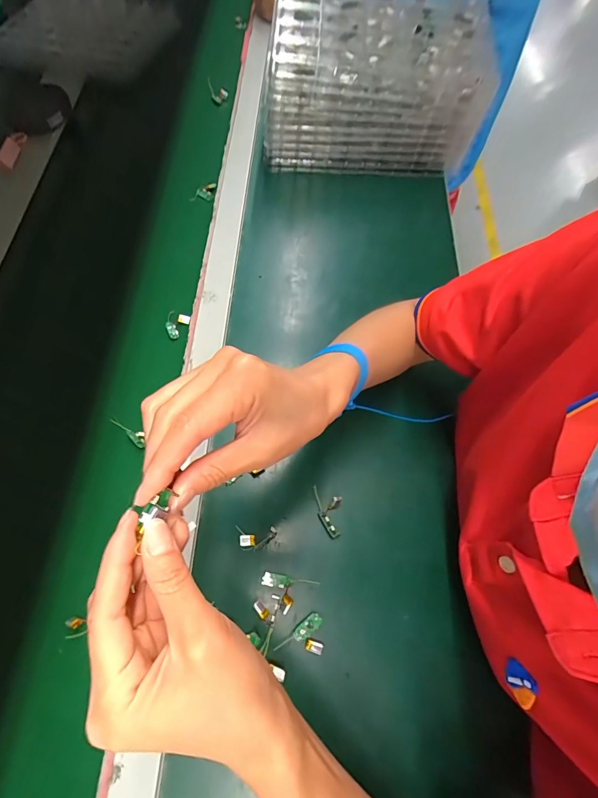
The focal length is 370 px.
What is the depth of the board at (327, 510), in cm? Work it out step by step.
Endpoints: (313, 485), (334, 540)
Physical span ≈ 5.8 cm
Apparent span = √((334 - 313)² + (540 - 485)²) = 59 px
Depth = focal length × physical span / apparent span = 370 × 5.8 / 59 = 36.4 cm
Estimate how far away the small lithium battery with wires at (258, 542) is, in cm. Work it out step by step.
Endpoints: (238, 536), (276, 536)
Physical span ≈ 3.8 cm
Apparent span = 276 - 238 = 38 px
Depth = focal length × physical span / apparent span = 370 × 3.8 / 38 = 37.0 cm
